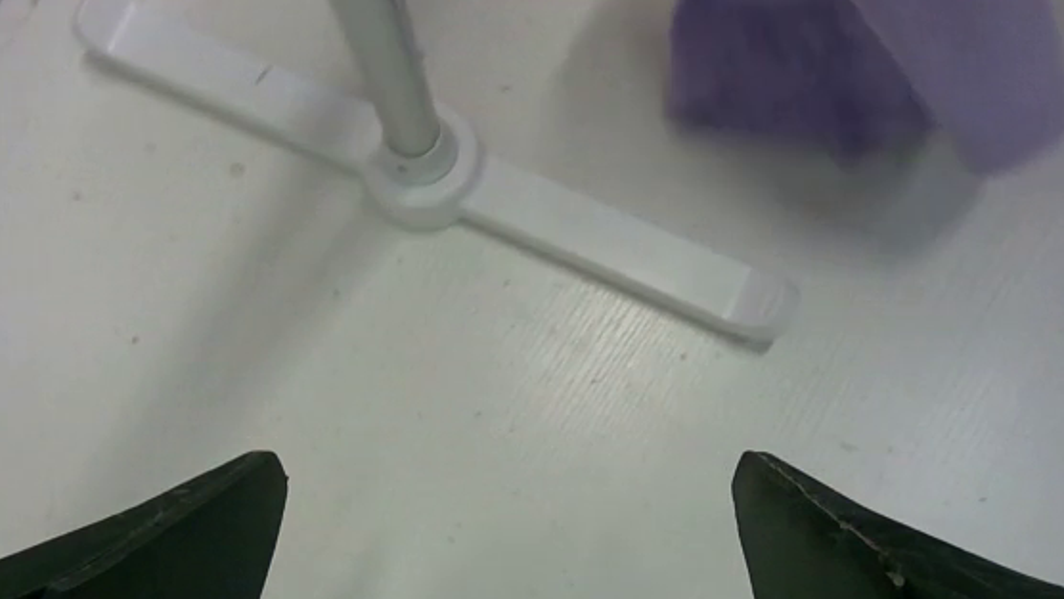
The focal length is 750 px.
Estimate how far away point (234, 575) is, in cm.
12.7
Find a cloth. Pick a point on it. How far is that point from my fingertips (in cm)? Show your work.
Where the fingertips would meet: at (503, 469), depth ≈ 14.9 cm
Cloth: at (854, 37), depth ≈ 34.0 cm
Ahead = object depth - fingertip depth = 34.0 - 14.9 = 19.1 cm
Right of the fingertips ≈ 15.3 cm
Down from the fingertips ≈ -17.7 cm
Total distance = √(ahead² + right² + down²) = √(19.1² + 15.3² + (-17.7)²) = 30.2 cm
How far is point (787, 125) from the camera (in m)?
0.367
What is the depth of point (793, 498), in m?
0.118
